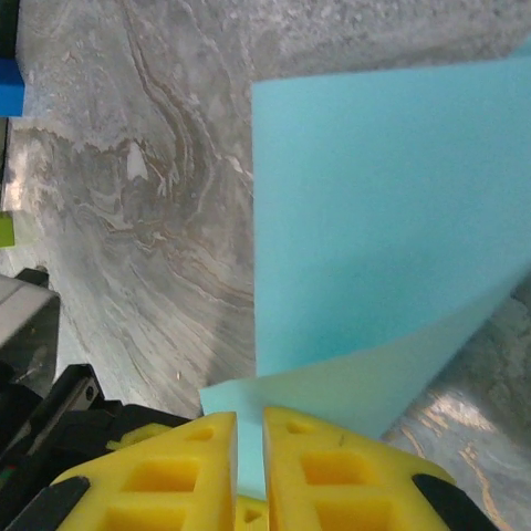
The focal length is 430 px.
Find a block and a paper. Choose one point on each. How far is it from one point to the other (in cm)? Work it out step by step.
Block: pixel (2, 87), depth ≈ 32.7 cm
Paper: pixel (410, 199), depth ≈ 9.4 cm
Difference across the image ≈ 25.3 cm
Depth difference = 32.7 - 9.4 = 23.3 cm
Straight-line distance = sqrt(difference across the image^2 + depth difference^2) = sqrt(25.3^2 + 23.3^2) = 34.4 cm
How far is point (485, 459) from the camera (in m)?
0.093
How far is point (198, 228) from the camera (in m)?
0.168
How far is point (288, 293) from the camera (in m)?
0.132
